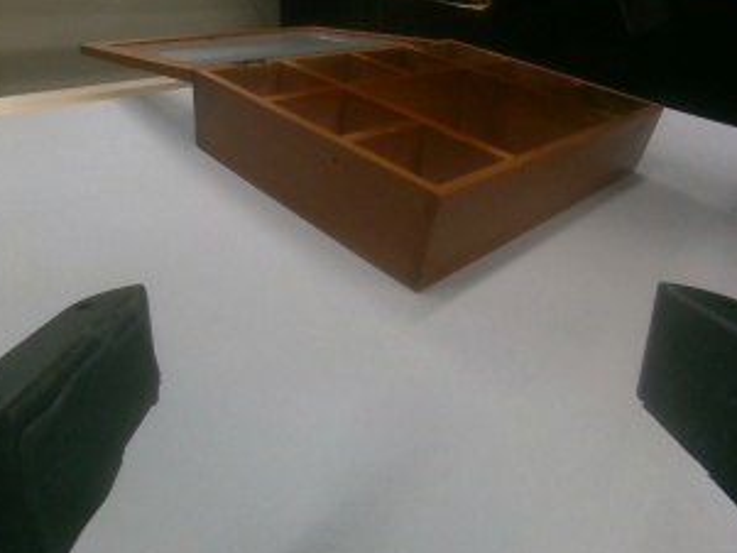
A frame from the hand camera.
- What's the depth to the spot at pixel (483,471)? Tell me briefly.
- The spot at pixel (483,471) appears at a camera distance of 17.3 centimetres.
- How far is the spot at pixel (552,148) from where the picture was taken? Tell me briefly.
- The camera is separated from the spot at pixel (552,148) by 27.9 centimetres.
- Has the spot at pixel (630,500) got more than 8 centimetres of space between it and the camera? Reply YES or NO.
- YES
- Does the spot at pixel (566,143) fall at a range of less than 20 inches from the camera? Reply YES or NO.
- YES
